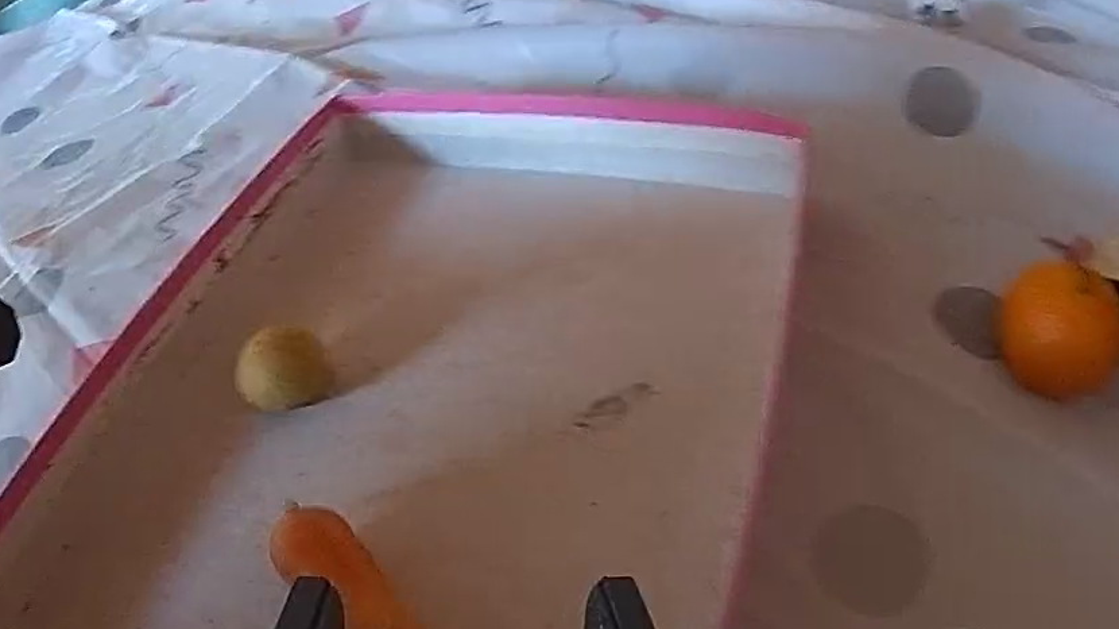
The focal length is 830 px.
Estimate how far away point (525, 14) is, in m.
0.40
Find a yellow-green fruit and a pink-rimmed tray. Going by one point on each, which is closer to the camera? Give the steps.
Yellow-green fruit: at (281, 370), depth ≈ 23.5 cm
Pink-rimmed tray: at (543, 297), depth ≈ 26.1 cm
Depths: 23.5 < 26.1
Closer: yellow-green fruit
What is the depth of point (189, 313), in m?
0.27
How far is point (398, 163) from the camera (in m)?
0.33
